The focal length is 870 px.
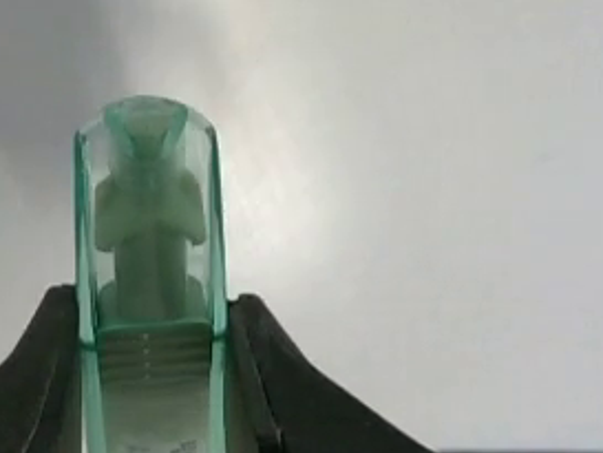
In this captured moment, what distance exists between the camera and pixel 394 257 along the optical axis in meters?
0.27

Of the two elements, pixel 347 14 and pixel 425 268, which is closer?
pixel 347 14

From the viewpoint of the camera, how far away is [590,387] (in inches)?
11.89

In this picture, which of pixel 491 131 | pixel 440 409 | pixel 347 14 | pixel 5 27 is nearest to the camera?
pixel 5 27

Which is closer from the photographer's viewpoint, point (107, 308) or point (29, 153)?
point (107, 308)

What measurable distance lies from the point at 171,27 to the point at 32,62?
0.04 meters

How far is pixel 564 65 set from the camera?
25.8 centimetres

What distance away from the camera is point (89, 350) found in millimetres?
128

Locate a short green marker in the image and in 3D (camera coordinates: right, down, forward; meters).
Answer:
(149,288), at (-0.023, 0.009, 0.130)

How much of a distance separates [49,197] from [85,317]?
0.12 metres

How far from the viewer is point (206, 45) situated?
9.14 inches

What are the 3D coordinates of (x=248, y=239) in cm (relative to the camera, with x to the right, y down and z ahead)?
(-1.6, 0.4, 25.5)

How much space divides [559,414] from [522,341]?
1.29 inches

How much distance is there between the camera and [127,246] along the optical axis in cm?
12.9

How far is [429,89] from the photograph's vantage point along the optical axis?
0.25m

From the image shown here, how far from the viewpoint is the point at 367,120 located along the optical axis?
251mm

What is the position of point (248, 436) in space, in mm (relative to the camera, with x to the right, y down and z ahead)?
(-6, 23, 98)

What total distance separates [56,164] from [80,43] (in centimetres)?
3.4
